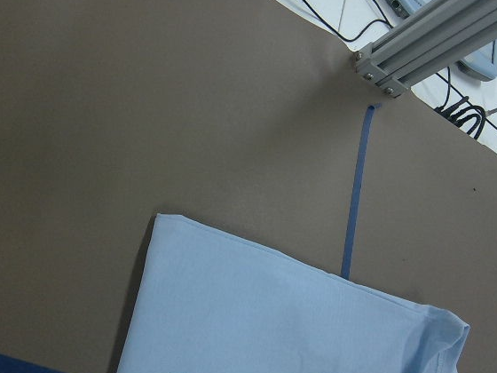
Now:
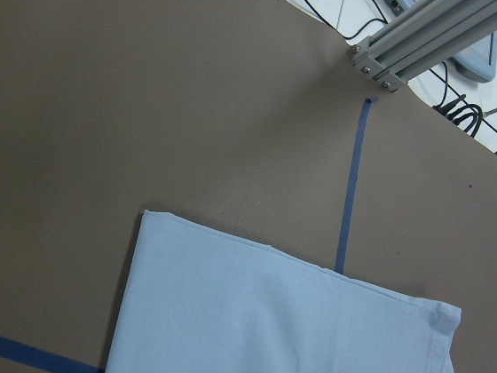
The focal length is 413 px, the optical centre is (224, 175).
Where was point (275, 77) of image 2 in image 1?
[278, 87]
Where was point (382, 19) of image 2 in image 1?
[384, 20]
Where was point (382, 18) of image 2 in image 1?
[383, 18]
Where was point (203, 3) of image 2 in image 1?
[205, 14]
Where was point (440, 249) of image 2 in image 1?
[445, 255]
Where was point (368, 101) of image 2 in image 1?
[371, 107]
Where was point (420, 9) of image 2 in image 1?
[423, 16]
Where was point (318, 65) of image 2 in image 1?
[321, 73]
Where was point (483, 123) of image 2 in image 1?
[486, 123]
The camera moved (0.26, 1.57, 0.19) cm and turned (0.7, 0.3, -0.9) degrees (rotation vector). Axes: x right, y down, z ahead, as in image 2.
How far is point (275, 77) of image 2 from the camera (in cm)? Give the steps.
Match in image 1: (278, 87)
Lens distortion: small
Corrected for the turn = (278, 87) rotated by (-0.7, -0.3, 0.9) degrees = (277, 93)
Shift in y = 93 - 77 = 16 px
Pixels from centre = 93 - 175 = -82 px
Depth = (focal length * move down - pixels from centre * move ahead) / shift = (413 * 1.57 - (-82) * 0.19) / 16 = (648.41 - (-15.58)) / 16 = 663.99 / 16 = 41.5 cm
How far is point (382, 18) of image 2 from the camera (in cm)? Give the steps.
Match in image 1: (383, 18)
Lens distortion: small
Corrected for the turn = (383, 18) rotated by (-0.7, -0.3, 0.9) degrees = (382, 27)
Shift in y = 27 - 18 = 9 px, too small to triangulate
Depth: about 73.2 cm
